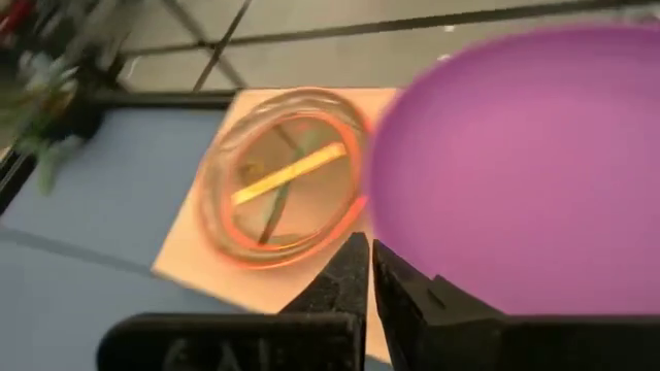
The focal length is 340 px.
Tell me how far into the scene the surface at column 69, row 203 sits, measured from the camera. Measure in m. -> 0.466 m or so.
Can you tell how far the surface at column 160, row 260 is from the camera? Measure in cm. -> Around 28.8 cm.
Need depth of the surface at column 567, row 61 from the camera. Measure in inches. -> 6.7 in, roughly.
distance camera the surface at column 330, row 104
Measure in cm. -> Maybe 26.8 cm.
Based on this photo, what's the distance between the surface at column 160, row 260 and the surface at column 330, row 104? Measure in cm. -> Looks like 19.7 cm.
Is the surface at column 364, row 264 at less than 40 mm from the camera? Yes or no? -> No
